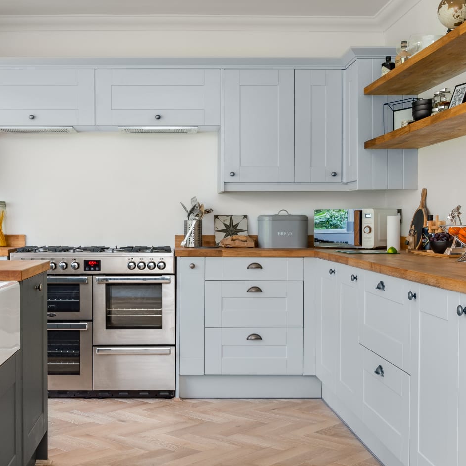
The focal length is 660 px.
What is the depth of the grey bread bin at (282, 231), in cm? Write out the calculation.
Endpoints: (257, 228), (307, 228)
Real size ≈ 33.5 cm
Apparent size = 307 - 257 = 50 px
Distance from the camera = focal length * real size / apparent size = 660 * 33.5 / 50 = 442.2 cm
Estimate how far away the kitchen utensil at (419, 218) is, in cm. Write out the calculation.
Endpoints: (424, 188), (415, 249)
Real size ≈ 38.1 cm
Apparent size = sqrt((424 - 415)^2 + (249 - 188)^2) = 62 px
Distance from the camera = focal length * real size / apparent size = 660 * 38.1 / 62 = 405.6 cm
